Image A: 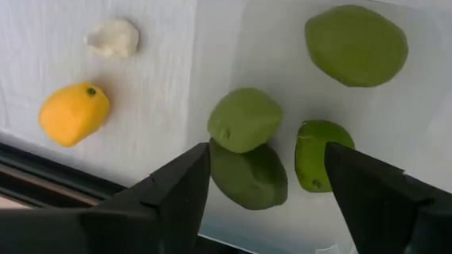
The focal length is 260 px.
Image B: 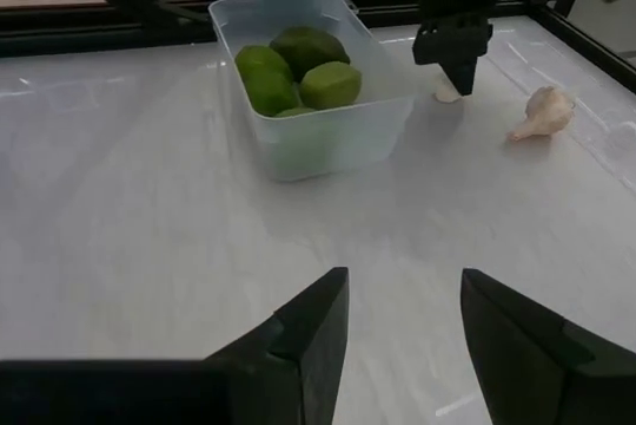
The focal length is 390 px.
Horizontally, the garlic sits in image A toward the left.
